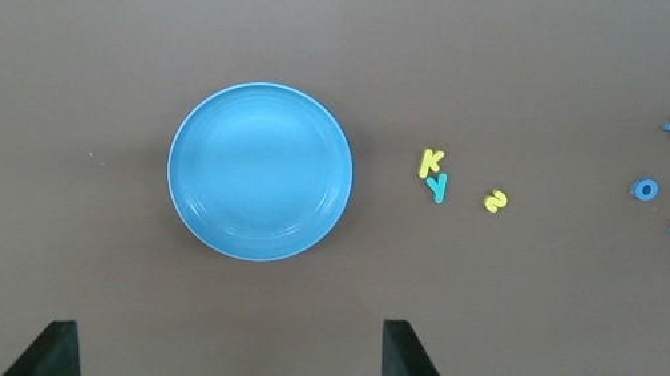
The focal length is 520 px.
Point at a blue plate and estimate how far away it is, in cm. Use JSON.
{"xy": [258, 157], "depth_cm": 57.1}
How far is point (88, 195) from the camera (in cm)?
58.3
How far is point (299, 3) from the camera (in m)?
0.545
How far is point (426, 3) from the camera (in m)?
0.545
